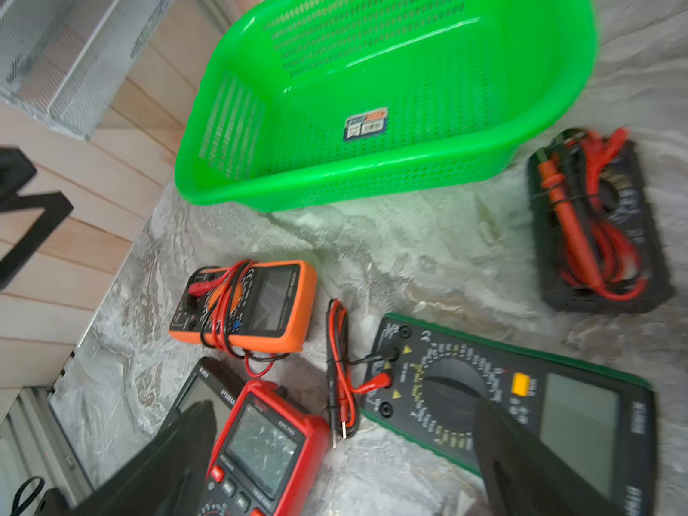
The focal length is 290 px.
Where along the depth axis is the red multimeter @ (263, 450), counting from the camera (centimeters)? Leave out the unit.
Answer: 22.7
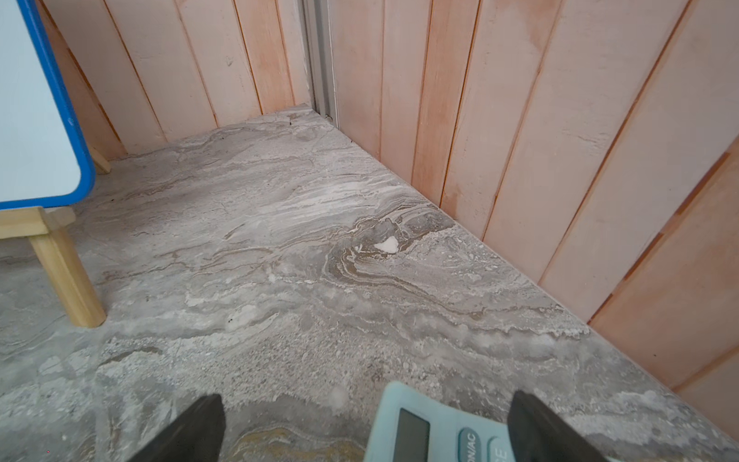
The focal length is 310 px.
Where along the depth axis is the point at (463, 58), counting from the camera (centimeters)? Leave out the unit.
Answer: 27.1
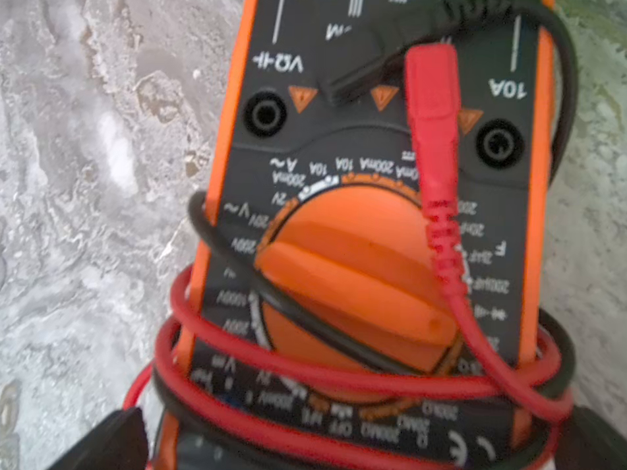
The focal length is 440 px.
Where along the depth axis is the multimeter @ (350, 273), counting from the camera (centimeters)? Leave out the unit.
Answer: 9.3
